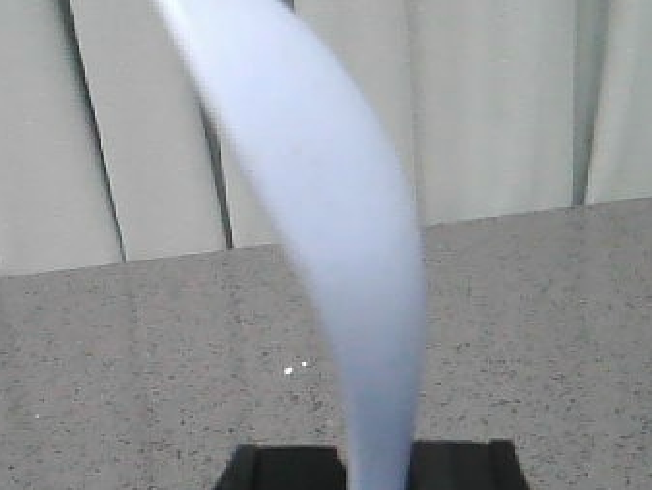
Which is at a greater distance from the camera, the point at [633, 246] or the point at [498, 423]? I'd go with the point at [633, 246].
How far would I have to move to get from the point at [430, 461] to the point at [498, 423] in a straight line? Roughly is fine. They're about 0.44 m apart.
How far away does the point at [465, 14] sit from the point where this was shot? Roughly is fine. Approximately 0.72 m.
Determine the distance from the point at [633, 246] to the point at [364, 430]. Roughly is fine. Just about 0.66 m.
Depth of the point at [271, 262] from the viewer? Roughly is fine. The depth is 0.73 m.
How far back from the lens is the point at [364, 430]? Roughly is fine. About 0.10 m.
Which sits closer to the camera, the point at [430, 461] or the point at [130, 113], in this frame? The point at [430, 461] is nearer the lens.
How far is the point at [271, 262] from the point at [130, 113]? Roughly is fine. About 0.15 m apart.
